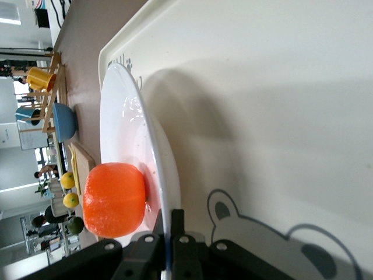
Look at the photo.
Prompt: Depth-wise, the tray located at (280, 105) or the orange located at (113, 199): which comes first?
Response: The closer one is the tray.

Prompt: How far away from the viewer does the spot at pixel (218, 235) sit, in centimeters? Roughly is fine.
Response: Around 17cm.

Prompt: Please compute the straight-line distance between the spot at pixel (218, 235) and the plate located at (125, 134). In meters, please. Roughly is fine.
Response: My estimate is 0.16m.

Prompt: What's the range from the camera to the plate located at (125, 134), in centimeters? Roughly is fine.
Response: The plate located at (125, 134) sits about 27cm away.

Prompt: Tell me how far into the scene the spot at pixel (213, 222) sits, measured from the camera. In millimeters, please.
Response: Maybe 175mm.

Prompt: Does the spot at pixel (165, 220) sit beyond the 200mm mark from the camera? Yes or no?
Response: No

